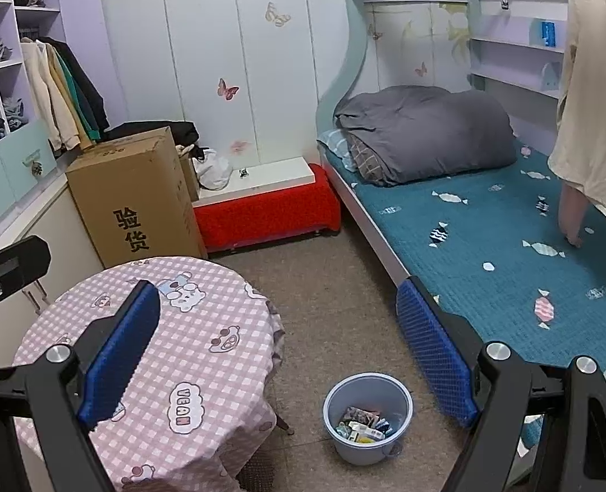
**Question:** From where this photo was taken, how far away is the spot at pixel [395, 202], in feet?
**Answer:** Approximately 4.7 ft

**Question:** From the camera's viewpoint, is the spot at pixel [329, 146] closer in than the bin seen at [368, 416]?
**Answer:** No

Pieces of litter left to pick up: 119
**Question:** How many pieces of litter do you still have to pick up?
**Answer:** 119 pieces

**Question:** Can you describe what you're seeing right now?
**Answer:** I see a bedroom with a bed, a round table under a checked cloth, a cardboard box, hanging clothes and a bucket of rubbish on the floor, with gripper fingers in the foreground.

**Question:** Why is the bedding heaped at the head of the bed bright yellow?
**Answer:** It's grey, not yellow.

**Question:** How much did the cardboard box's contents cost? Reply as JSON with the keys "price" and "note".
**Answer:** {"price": null, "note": "I can't tell the price from the image"}

